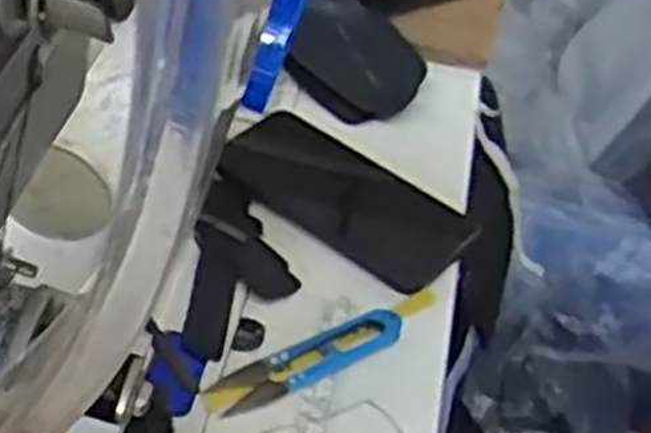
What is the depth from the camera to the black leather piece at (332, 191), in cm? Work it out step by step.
Edges: (235, 136), (452, 263)
Actual span across the view ~ 15.6 cm
Apparent span = sqrt((452 - 235)**2 + (263 - 136)**2) = 251 px
Focal length ~ 1050 px
Depth = focal length * actual span / apparent span = 1050 * 15.6 / 251 = 65.3 cm
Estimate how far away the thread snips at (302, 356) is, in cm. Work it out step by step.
Edges: (205, 406), (402, 319)
Actual span across the view ~ 11.3 cm
Apparent span = sqrt((402 - 205)**2 + (406 - 319)**2) = 215 px
Depth = focal length * actual span / apparent span = 1050 * 11.3 / 215 = 55.2 cm
